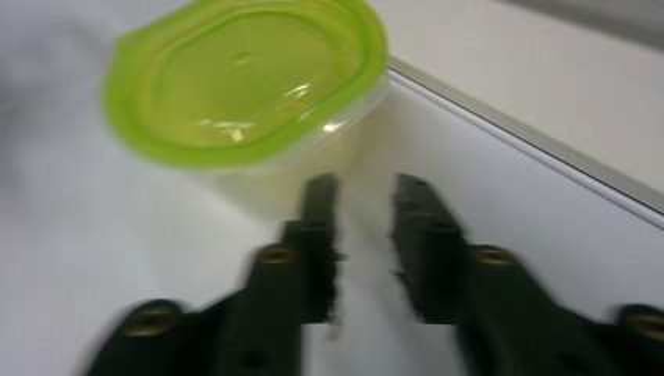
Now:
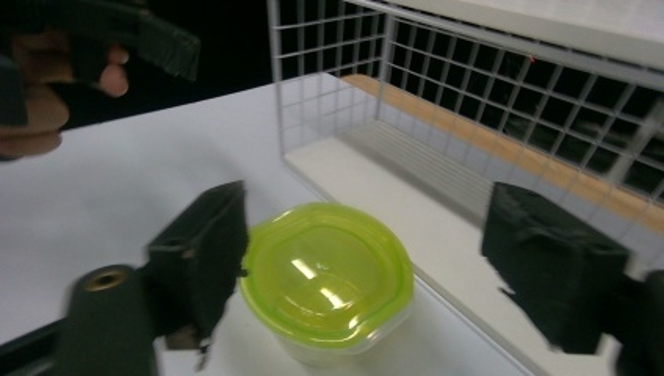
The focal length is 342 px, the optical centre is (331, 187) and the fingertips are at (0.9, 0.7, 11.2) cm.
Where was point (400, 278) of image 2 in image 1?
[365, 46]
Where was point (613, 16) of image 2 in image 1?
out of view
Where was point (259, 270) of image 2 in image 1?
[151, 104]
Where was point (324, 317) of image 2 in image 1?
[254, 125]
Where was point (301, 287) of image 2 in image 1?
[220, 99]
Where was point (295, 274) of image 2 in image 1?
[208, 87]
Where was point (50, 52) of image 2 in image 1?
out of view
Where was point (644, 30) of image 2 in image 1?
out of view
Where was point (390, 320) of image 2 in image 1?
[352, 103]
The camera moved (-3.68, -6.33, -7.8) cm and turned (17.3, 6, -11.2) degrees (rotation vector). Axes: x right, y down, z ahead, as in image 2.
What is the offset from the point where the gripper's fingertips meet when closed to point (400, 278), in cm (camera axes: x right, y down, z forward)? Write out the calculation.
Same point in image 1: (365, 46)
Lens distortion: small
With the camera's turn undone = (365, 46) rotated by (-17.3, -6, 11.2) degrees = (343, 162)
Shift in y = 162 - 278 = -116 px
Pixels from centre = 162 - 187 = -25 px
Depth = (focal length × move down - pixels from centre × move ahead) / shift = (342 × (-6.33) - (-25) × (-7.8)) / (-116) = (-2164.86 - 195) / (-116) = -2359.86 / (-116) = 20.3 cm
Right of the camera = (x - centre x) × depth / focal length = (400 - 331) × 20.3 / 342 = 4.1 cm
Down from the camera = (y - centre y) × depth / focal length = (278 - 187) × 20.3 / 342 = 5.4 cm
Offset = (right, down, depth) - fingertips = (4.1, 5.4, 20.3) - (0.9, 0.7, 11.2) = (3.2, 4.7, 9.1) cm
Would the fingertips close on that exact spot? no
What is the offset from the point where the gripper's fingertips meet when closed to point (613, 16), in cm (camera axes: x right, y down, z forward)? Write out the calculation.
Same point in image 1: out of view, so can't triangulate
Depth ≈ 23.3 cm
Right of the camera ≈ 19.4 cm
Down from the camera ≈ -11.8 cm
Offset = (right, down, depth) - fingertips = (19.4, -11.8, 23.3) - (0.9, 0.7, 11.2) = (18.5, -12.5, 12.1) cm
Would the fingertips close on that exact spot? no
